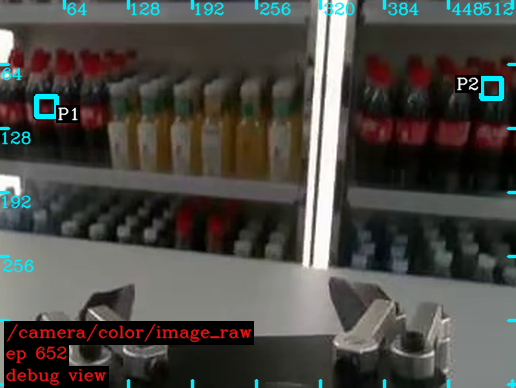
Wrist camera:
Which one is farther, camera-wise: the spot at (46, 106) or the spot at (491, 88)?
The spot at (46, 106).
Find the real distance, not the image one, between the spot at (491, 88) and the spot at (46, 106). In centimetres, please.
Approximately 60.0cm.
